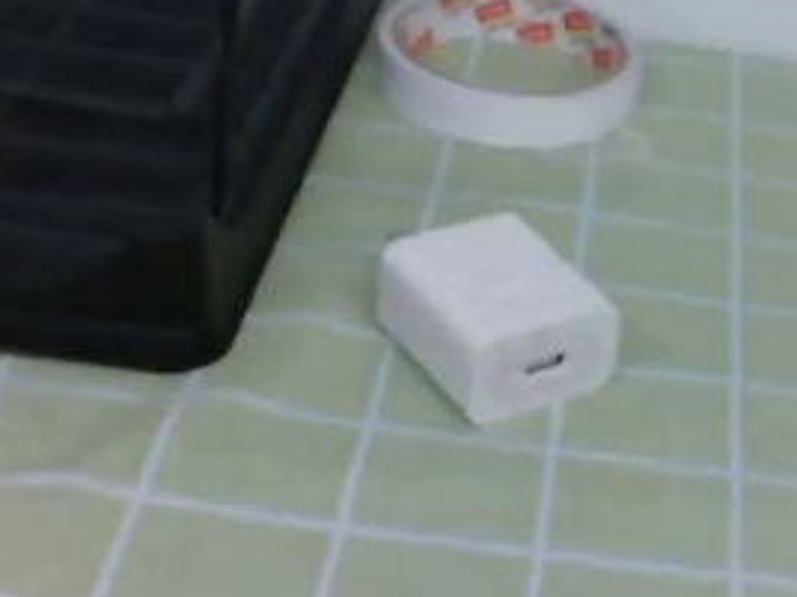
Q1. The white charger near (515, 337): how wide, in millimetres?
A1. 62 mm

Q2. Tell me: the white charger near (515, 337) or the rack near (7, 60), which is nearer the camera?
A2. the white charger

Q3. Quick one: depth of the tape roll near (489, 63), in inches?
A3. 25.7 in

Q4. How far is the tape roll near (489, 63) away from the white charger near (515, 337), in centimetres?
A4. 20.5 cm

